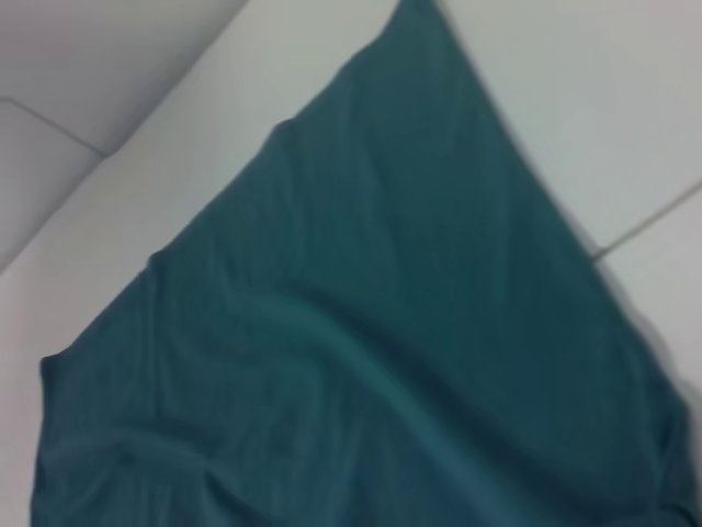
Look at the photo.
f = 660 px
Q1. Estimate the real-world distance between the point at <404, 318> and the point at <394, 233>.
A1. ~63 mm

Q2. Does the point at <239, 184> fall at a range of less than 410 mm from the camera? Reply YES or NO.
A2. NO

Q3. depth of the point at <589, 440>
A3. ~268 mm

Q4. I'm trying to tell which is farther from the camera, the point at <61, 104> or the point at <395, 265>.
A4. the point at <61, 104>

